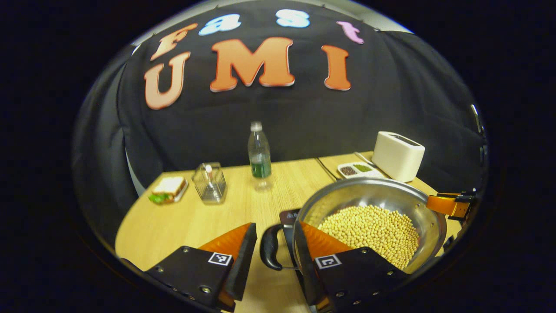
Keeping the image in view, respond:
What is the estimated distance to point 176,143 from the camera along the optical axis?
0.60 metres

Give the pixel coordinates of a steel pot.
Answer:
(373, 195)

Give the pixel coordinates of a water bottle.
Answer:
[259,155]

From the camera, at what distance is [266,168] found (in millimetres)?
410

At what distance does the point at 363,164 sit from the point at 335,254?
567mm

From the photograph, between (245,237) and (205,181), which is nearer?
(245,237)

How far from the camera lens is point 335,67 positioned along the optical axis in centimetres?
52.0

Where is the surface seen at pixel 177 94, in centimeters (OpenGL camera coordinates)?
(-48.6, 35.8, -46.5)

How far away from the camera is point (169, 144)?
23.36 inches

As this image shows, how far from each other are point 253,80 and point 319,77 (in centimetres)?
32.0

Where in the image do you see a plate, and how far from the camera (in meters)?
[182,192], 0.402 meters

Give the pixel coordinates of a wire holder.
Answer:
[210, 189]

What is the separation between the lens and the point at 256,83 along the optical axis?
527 mm

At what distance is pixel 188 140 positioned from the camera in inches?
23.89

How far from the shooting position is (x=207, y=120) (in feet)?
1.89

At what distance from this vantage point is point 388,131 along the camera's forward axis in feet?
2.42

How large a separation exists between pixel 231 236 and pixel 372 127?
0.94m

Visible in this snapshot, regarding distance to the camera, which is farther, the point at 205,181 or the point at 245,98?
the point at 245,98

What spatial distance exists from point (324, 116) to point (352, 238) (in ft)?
2.07

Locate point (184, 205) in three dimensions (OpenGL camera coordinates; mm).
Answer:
(-303, -169, -354)

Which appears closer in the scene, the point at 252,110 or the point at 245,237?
the point at 245,237
